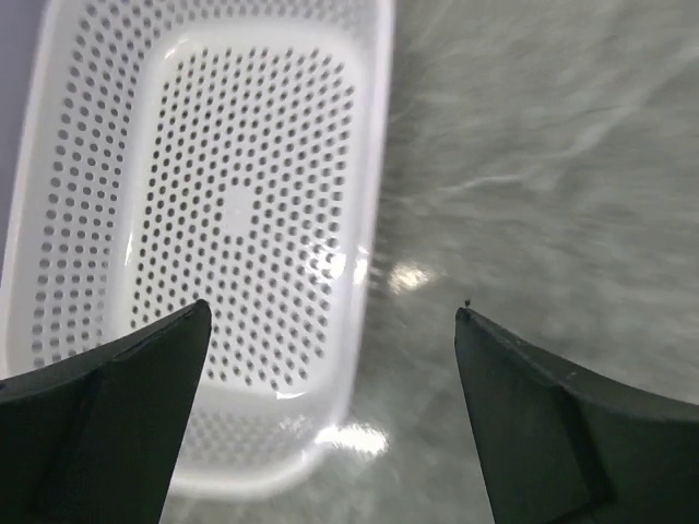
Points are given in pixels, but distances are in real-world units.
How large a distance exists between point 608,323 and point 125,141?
38.3cm

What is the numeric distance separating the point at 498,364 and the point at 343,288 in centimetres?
21.8

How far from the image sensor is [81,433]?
0.261ft

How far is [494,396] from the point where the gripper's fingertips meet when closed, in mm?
61

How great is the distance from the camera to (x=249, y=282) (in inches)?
13.32

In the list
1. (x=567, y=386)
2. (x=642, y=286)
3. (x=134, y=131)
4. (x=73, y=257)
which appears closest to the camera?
(x=567, y=386)

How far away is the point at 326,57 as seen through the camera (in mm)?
328

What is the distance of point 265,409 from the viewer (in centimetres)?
32.8

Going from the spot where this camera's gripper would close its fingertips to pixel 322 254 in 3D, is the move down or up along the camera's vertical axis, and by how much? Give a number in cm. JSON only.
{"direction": "up", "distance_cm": 2.5}

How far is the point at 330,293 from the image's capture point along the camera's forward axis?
0.322m

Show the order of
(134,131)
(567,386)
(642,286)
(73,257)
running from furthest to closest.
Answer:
(134,131) > (73,257) > (642,286) > (567,386)

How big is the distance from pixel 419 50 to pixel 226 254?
0.215 m

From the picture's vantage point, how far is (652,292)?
278mm

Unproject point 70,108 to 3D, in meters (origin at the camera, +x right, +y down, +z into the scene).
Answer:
(-0.195, -0.110, 0.297)

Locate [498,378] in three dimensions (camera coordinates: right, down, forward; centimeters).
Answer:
(3.7, 2.8, 10.6)

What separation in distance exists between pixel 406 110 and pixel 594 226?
0.506 feet

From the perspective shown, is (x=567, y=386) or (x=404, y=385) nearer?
(x=567, y=386)

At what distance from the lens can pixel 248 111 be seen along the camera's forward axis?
33.9 cm

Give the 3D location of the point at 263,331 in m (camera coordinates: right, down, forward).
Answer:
(-0.065, 0.052, 0.331)

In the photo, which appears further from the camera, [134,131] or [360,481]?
[134,131]

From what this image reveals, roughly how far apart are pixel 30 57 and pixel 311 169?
0.693 feet

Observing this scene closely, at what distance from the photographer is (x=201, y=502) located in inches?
13.32

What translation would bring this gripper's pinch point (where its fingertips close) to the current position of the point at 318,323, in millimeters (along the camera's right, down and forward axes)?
(-16, 27, 173)

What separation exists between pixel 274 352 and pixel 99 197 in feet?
0.595

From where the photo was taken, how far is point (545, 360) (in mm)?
96

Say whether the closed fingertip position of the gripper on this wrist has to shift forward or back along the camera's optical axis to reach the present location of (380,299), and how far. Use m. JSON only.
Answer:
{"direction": "forward", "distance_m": 0.165}

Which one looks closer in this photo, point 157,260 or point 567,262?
point 567,262
